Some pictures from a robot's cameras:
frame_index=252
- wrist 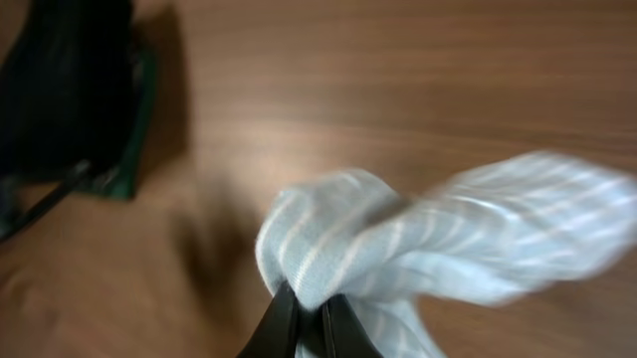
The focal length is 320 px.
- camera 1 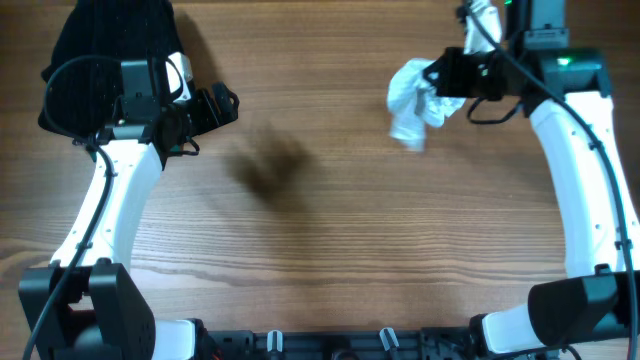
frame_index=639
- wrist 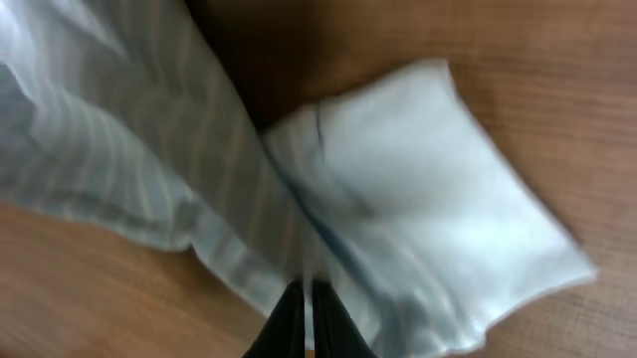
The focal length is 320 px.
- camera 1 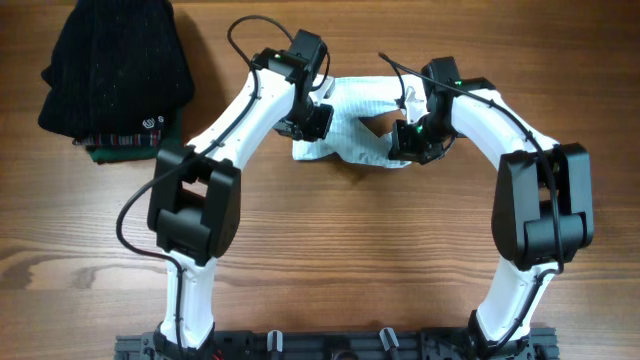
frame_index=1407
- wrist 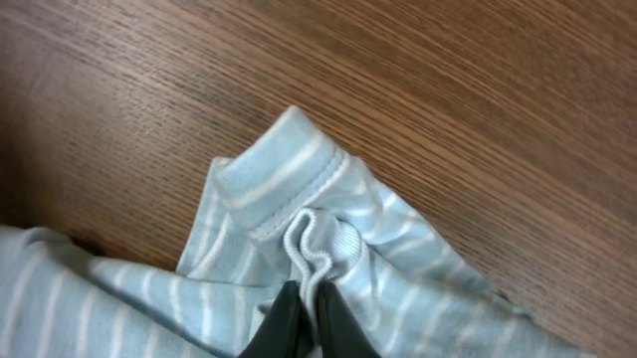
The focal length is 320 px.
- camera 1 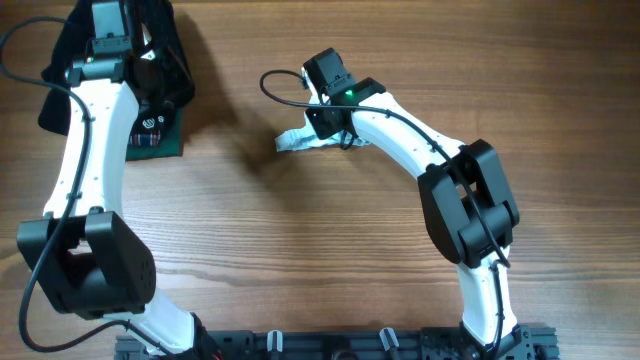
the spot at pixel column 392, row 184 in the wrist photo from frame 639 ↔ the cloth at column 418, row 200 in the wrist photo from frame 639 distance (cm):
0.8
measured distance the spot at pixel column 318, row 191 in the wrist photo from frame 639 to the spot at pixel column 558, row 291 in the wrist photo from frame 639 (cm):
7.0
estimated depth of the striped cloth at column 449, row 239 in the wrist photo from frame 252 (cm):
28.5
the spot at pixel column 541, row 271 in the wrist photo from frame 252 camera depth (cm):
27.5
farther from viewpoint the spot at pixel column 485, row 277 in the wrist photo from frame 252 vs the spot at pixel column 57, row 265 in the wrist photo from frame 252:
spot at pixel column 57, row 265 in the wrist photo from frame 252
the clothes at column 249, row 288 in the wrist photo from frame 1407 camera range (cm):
12.4
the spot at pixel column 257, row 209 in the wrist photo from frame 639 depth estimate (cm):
9.9
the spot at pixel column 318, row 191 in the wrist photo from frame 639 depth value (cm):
9.6
